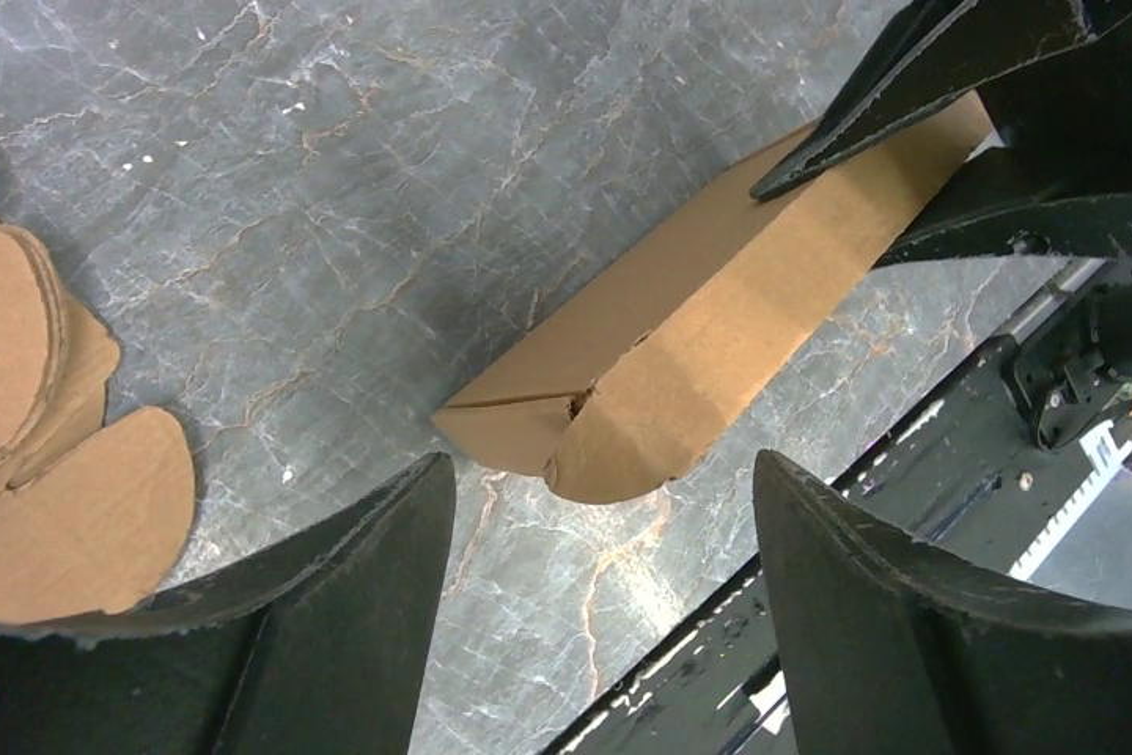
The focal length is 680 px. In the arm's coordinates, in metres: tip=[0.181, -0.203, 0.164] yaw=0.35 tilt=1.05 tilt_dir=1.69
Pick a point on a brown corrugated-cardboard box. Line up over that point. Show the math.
Brown corrugated-cardboard box: at (606, 401)
Spot straight below the gripper: (576, 464)
Error right in the image ≈ 0.005 m
Error up in the image ≈ 0.014 m
Image right, in the arm's axes = (cos(yaw), sin(yaw)) = (cos(0.35), sin(0.35)) = (0.939, 0.343)
Image up, in the arm's axes = (-sin(yaw), cos(yaw)) = (-0.343, 0.939)
Move = error right × image right + error up × image up = 0.005 × (0.939, 0.343) + 0.014 × (-0.343, 0.939) = (0.000, 0.015) m
New position = tip + move = (0.181, -0.203) + (0.000, 0.015) = (0.181, -0.188) m
Distance to move = √(0.000² + 0.015²) = 0.015 m
Lined up to begin with (within 0.02 m)? 0.015 < 0.02, so yes
